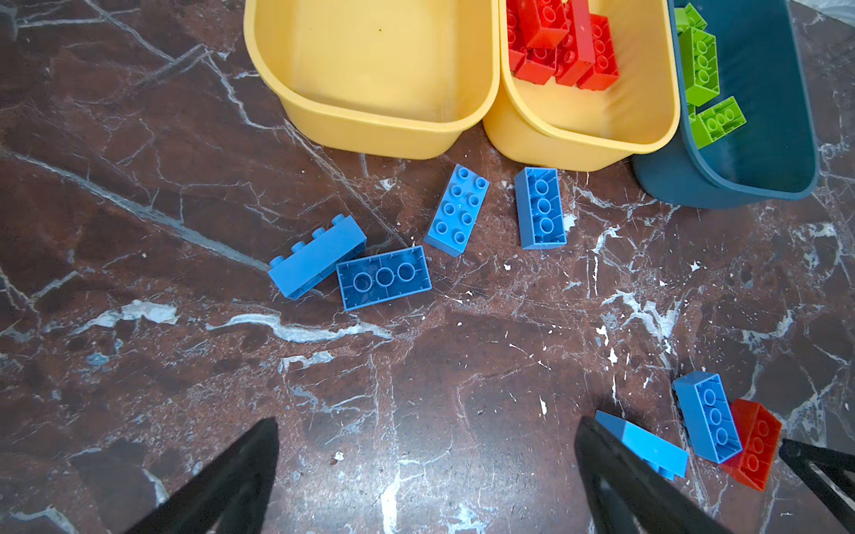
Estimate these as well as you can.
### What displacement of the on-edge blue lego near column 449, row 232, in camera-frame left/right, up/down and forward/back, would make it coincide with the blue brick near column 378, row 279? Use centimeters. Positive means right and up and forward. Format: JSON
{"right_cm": -5.3, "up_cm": -3.4, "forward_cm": -1.7}

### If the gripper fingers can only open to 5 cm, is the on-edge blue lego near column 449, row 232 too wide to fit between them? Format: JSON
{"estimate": false}

